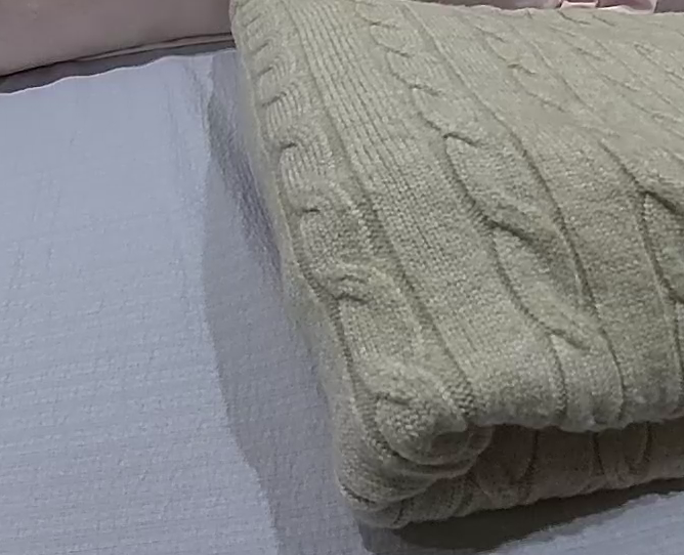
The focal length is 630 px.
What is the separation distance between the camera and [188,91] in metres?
0.240

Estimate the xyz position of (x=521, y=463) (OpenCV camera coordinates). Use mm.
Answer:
(33, 33, 108)

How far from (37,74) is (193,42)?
0.076 m

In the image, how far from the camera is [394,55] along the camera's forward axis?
0.148 metres

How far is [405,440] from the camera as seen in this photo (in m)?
0.087

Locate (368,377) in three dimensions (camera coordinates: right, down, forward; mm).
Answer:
(4, 14, 90)

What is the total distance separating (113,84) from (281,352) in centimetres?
16.8

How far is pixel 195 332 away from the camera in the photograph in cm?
14.6

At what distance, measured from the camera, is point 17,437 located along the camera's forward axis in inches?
4.79

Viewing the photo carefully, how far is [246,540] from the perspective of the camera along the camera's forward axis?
10.7 cm

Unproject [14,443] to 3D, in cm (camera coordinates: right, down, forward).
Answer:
(-7.1, 3.4, 12.1)

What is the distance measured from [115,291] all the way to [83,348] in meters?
0.020

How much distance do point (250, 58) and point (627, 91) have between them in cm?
9.6

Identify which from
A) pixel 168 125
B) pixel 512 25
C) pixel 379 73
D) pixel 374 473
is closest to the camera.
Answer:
pixel 374 473

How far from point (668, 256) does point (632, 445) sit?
0.041 meters

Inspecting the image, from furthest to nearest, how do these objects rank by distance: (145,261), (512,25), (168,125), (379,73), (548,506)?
(168,125) > (512,25) > (145,261) > (379,73) > (548,506)

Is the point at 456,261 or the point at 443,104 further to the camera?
the point at 443,104

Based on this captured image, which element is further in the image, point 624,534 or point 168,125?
point 168,125

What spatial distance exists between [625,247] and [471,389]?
1.44 inches

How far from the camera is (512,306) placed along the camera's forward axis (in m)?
0.093

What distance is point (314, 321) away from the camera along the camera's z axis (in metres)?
0.101

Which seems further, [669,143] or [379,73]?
[379,73]

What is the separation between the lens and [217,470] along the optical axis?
11.8cm
